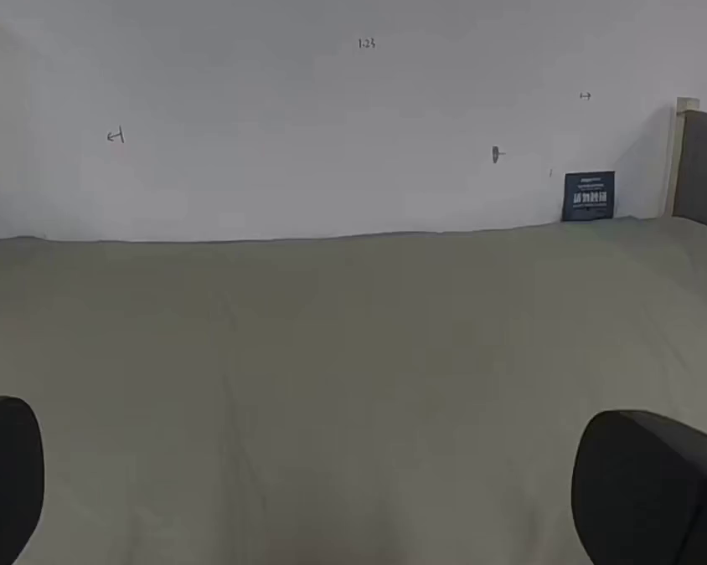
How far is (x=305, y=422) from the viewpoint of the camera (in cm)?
57.7

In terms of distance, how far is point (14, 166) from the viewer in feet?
3.440

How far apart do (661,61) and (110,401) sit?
5.064ft

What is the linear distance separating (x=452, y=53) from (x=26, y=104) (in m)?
1.119

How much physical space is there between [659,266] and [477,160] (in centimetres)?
52.9

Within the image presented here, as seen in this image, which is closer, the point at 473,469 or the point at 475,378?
the point at 473,469

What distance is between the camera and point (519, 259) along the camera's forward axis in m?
1.004

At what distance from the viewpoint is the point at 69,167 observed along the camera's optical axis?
1071mm

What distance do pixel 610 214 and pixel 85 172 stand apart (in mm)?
1488

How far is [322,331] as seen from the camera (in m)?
0.765

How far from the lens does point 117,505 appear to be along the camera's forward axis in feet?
1.423

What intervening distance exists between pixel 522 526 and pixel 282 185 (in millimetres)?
938

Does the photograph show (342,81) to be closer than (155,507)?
No

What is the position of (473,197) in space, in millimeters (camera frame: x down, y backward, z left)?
(-218, -1220, -320)

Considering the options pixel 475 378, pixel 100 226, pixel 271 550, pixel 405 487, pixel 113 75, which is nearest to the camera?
pixel 271 550

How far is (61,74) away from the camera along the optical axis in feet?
3.156

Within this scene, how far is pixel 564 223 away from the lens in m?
1.253

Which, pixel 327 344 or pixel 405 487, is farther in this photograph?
pixel 327 344

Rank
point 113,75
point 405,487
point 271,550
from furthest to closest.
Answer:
point 113,75
point 405,487
point 271,550

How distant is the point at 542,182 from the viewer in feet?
4.024

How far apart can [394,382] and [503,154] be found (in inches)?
30.78

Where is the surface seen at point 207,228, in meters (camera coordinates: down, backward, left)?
(-0.132, -1.182, 0.377)

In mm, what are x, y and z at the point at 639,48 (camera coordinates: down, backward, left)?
(-611, -1079, -831)
